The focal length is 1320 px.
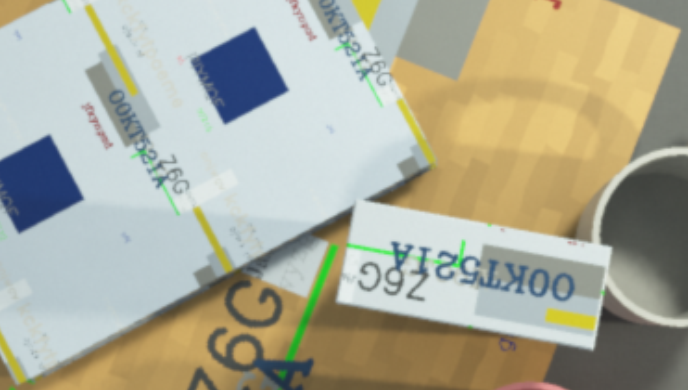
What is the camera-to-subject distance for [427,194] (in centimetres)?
65.7

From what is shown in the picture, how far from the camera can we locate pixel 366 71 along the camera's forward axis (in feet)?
2.096

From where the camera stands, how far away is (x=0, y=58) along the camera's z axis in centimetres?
65.3

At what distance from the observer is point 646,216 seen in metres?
0.643

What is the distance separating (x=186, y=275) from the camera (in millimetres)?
637

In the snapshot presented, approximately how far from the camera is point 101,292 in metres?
0.640

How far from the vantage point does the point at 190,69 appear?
64.6cm

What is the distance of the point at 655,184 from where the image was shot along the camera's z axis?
2.113 feet
